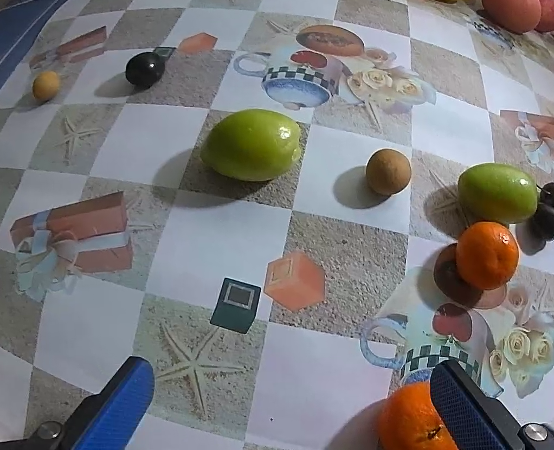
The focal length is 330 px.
please estimate depth for pixel (416, 124)
Use a full sentence. Along the camera's viewing axis, pixel (416, 124) is 206 millimeters out.
Depth estimate for pixel (424, 194), please. Use a full sentence. From the viewpoint of this photo, pixel (424, 194) is 186 millimeters away.
Is pixel (189, 76) at less than 100 millimeters from the camera? Reply YES or NO. NO
Which is nearer to us in this shot, pixel (78, 142) or pixel (46, 351)? Use a full sentence. Between pixel (78, 142) and pixel (46, 351), the one that comes first in depth is pixel (46, 351).
